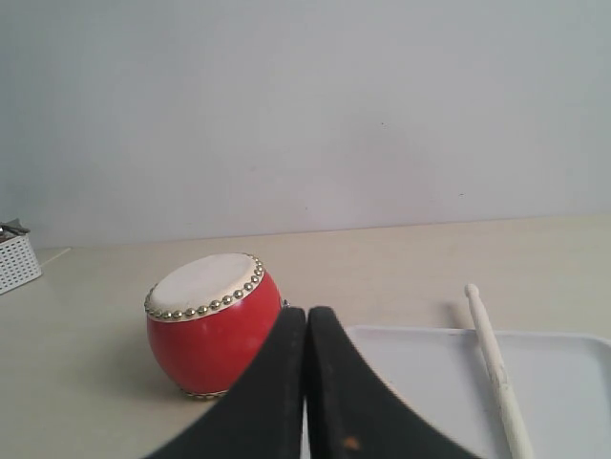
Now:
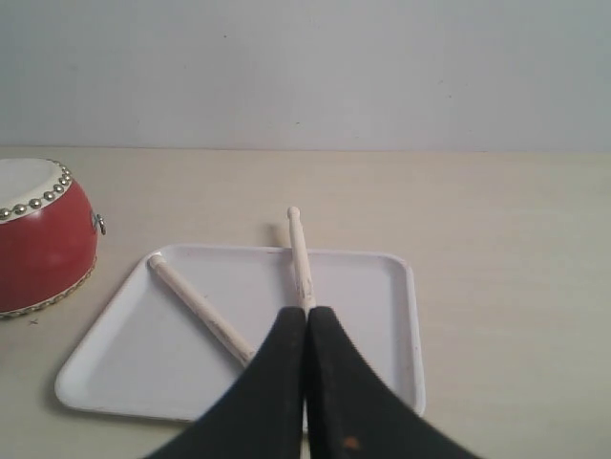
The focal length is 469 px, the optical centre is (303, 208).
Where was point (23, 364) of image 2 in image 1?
hidden
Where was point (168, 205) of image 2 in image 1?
[341, 286]
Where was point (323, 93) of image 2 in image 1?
[487, 162]
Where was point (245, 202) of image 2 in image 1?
[417, 280]
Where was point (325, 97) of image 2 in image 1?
[489, 166]
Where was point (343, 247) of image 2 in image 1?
[535, 327]
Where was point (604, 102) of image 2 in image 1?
out of view
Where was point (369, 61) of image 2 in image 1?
[537, 124]
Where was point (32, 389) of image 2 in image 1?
out of view
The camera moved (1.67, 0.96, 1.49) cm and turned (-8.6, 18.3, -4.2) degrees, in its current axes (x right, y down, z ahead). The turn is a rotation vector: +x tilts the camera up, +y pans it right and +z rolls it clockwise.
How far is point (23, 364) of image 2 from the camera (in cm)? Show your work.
In image 1: hidden, so can't triangulate
Estimated depth: about 36.8 cm
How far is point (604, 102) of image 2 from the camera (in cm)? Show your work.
In image 1: out of view, so can't triangulate
Estimated depth: about 60.3 cm
